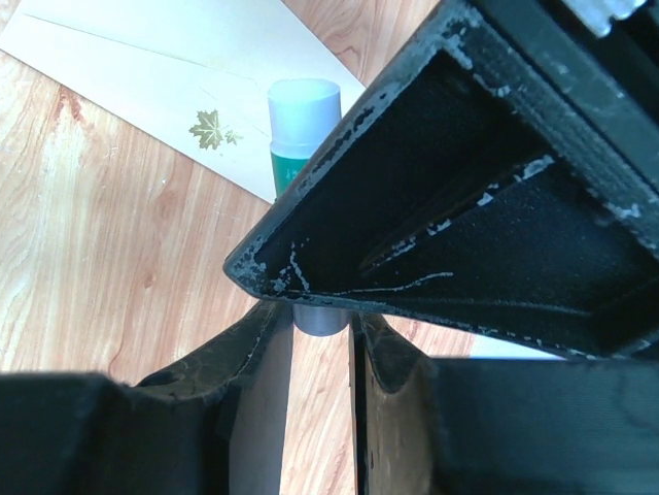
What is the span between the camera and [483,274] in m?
0.09

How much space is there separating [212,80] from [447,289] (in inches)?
8.52

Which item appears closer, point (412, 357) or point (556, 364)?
point (556, 364)

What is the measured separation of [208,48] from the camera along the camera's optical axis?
250mm

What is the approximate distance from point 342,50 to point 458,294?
10.22 inches

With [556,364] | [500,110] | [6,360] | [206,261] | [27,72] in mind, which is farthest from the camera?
[206,261]

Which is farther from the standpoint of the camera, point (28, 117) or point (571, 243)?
point (28, 117)

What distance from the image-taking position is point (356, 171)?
83 mm

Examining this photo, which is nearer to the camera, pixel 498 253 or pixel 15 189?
pixel 498 253

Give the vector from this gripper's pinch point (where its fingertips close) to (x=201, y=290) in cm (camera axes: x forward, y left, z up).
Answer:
(15.3, 8.4, -1.2)

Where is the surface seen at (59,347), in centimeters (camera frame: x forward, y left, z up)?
(25.7, 15.6, -5.8)

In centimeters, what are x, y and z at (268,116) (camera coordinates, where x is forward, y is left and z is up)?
(28.6, 3.9, 8.5)

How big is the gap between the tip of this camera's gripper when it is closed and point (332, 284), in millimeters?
48

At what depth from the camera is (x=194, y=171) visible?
272 mm

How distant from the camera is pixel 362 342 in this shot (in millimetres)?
96

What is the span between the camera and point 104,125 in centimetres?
23.3

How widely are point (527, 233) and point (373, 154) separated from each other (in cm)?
3.1

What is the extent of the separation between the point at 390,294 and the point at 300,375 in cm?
31.7

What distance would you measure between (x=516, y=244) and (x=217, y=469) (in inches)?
2.45

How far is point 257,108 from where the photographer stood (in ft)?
0.92

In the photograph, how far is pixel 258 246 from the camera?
10.1cm

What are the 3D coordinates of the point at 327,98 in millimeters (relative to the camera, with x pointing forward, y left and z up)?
(100, 0, 34)

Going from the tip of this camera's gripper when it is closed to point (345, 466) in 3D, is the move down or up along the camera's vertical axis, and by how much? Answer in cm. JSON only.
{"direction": "down", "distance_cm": 22.8}

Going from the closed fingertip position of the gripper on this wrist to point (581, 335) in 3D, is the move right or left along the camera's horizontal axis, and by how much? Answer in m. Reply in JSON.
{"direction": "right", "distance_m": 0.052}

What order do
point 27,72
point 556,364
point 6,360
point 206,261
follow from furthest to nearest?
1. point 206,261
2. point 6,360
3. point 27,72
4. point 556,364

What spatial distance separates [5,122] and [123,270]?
97 millimetres

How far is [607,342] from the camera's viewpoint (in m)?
0.08
